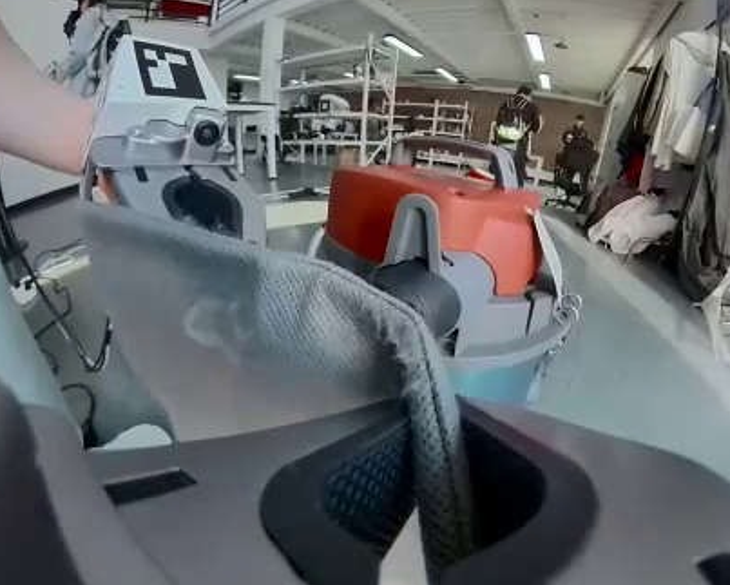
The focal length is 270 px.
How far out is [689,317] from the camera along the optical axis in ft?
2.07

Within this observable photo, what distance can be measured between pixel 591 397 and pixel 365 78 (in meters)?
4.20

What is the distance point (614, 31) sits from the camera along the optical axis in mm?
1911

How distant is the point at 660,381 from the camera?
0.46 metres

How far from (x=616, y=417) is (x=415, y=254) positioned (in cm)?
66.6

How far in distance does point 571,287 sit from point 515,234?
1.05 m

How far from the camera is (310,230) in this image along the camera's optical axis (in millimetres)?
1479

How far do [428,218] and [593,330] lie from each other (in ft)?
2.91

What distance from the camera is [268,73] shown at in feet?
13.89

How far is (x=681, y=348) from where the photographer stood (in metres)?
0.53

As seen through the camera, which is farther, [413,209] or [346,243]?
[346,243]

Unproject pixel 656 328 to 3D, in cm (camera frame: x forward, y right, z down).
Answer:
(63.0, 101.7, 17.6)

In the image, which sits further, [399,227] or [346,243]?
[346,243]

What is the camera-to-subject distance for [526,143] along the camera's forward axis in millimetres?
3147

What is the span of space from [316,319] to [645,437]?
0.73 metres

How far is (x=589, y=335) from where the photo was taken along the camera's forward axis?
0.67 metres

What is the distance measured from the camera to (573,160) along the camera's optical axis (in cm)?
322.9

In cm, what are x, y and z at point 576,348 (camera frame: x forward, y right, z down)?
(62.9, 59.0, 18.3)

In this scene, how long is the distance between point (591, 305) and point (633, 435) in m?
0.58

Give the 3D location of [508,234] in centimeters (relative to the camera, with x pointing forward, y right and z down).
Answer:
(17.1, 10.0, -4.0)
